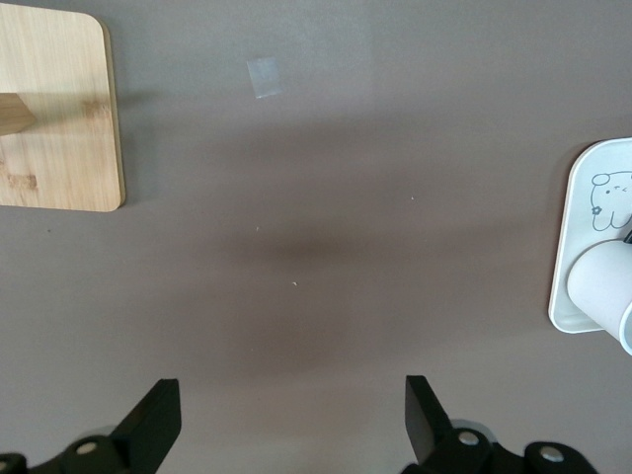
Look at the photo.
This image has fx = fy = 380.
The TCP must translate sideways to align with the cup, by 11.3 in to the right.
Relative to where the jaws point in the wrist view, the cup is 0.3 in up.
The approach-axis offset between the TCP and the cup is 8.3 in.
